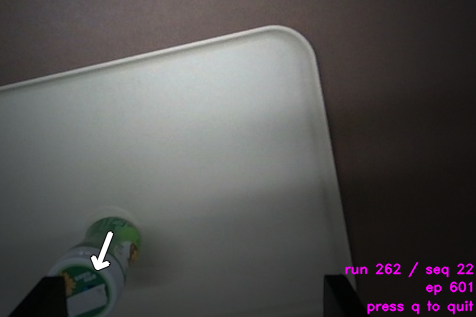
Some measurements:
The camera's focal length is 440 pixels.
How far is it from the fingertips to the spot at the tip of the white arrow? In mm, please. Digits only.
190
